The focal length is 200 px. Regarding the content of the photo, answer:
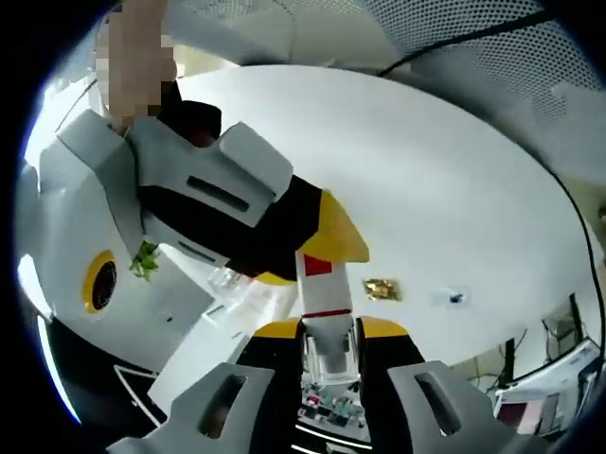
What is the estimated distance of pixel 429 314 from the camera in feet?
1.07

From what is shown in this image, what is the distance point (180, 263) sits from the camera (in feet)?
3.35

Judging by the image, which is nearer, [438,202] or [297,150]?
[438,202]

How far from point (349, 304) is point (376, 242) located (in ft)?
0.59

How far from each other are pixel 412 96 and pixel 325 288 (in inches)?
7.15

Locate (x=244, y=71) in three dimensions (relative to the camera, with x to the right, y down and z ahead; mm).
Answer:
(-100, -207, 180)

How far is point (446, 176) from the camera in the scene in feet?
0.58

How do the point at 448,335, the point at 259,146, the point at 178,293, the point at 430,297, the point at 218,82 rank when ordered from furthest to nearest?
the point at 178,293, the point at 448,335, the point at 430,297, the point at 218,82, the point at 259,146

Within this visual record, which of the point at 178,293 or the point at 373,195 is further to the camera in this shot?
the point at 178,293

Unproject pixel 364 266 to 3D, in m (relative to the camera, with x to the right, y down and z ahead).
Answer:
(0.067, 0.054, 0.316)

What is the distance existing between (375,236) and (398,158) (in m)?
0.12

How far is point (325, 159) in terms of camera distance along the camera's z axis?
22.7 centimetres

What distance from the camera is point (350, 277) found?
1.145 feet

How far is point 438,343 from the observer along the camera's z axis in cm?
38.3

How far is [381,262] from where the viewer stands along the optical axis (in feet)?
0.97

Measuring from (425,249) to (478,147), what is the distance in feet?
0.49

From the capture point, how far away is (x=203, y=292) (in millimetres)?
2708

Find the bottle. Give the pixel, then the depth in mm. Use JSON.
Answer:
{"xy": [324, 301], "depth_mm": 107}
